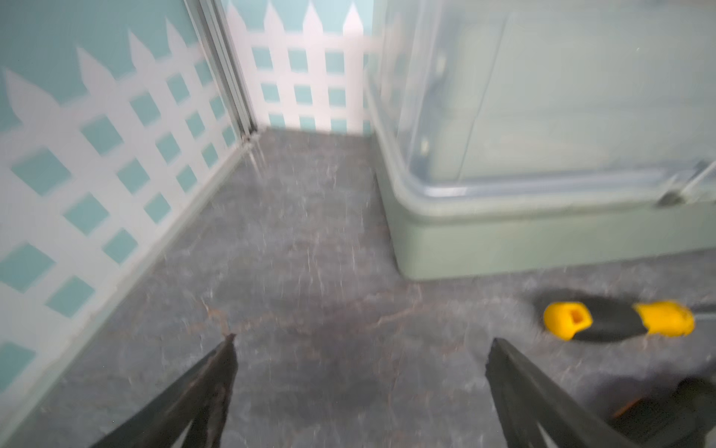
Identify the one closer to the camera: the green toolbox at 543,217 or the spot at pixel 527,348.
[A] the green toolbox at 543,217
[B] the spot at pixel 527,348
A
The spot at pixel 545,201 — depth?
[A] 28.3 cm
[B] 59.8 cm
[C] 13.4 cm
C
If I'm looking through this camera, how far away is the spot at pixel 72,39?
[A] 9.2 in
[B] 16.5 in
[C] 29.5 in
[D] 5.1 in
A
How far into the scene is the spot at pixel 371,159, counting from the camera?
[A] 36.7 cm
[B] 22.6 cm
A
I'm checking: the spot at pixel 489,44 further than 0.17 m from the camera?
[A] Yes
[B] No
B
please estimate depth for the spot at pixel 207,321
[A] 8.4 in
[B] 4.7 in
A
